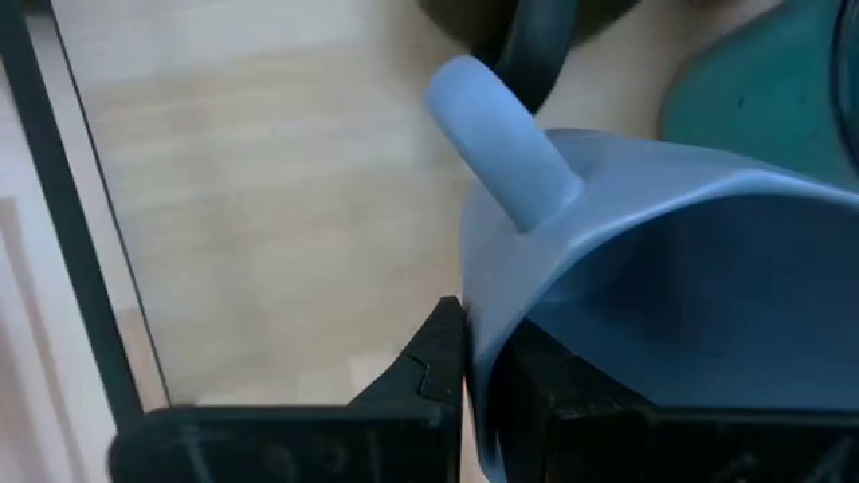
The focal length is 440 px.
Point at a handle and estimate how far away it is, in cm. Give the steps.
Location: (497, 141)
Edges: (469, 164), (530, 116)
Span in the image = sqrt((530 - 469)**2 + (164 - 116)**2) = 78 px
Actual span ~ 1.3 cm
Depth = focal length * actual span / span in the image = 440 * 1.3 / 78 = 7.3 cm
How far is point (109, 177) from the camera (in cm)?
18.5
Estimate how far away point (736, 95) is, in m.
0.17
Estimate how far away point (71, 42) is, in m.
0.18
